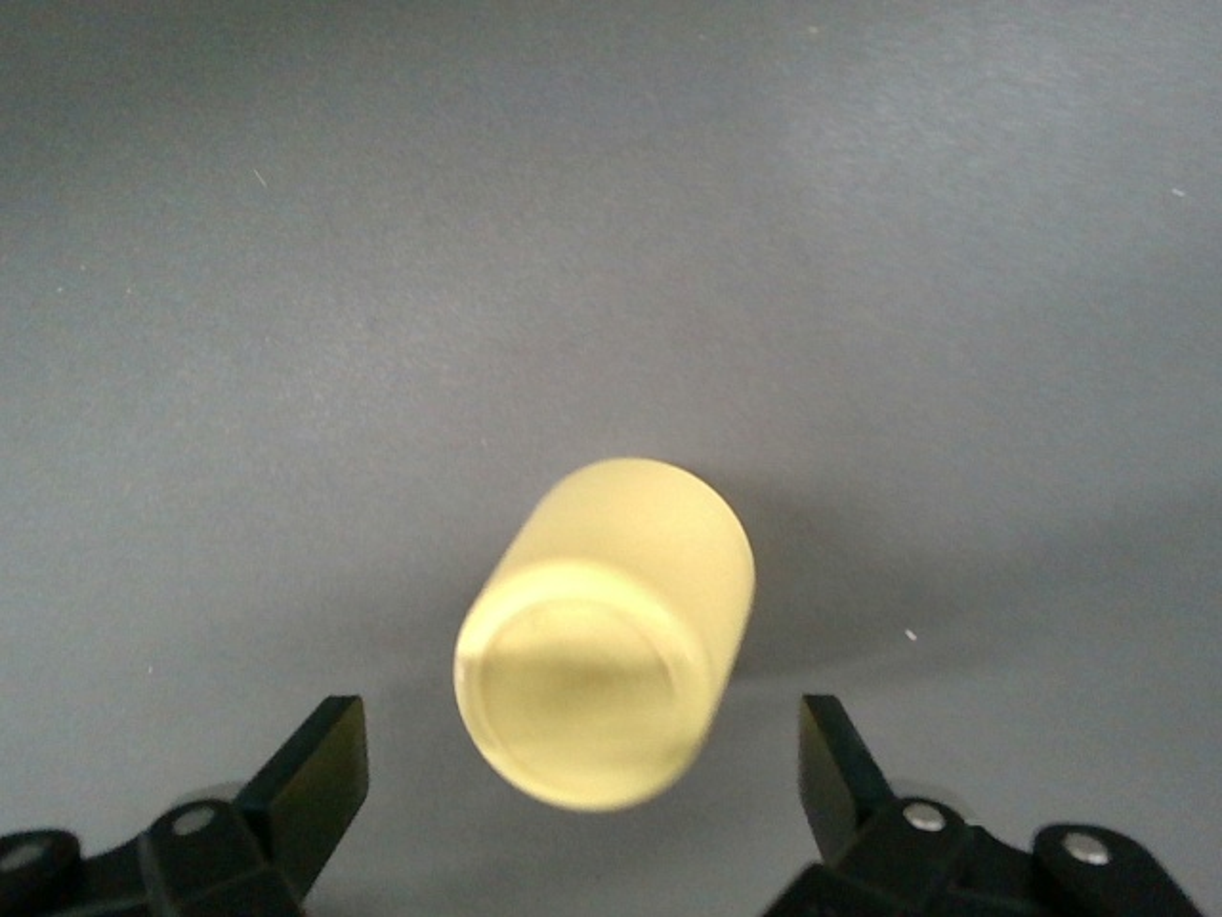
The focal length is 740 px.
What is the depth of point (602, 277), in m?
0.224
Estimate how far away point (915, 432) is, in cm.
21.9
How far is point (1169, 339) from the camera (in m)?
0.205
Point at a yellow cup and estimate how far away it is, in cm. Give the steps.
Location: (600, 639)
Edge pixels: (494, 575), (723, 690)
Size in pixels = sqrt((723 - 494)^2 + (690 - 575)^2) = 256 px
Real size: about 5.5 cm
Distance = focal length * real size / size in pixels = 740 * 5.5 / 256 = 15.9 cm
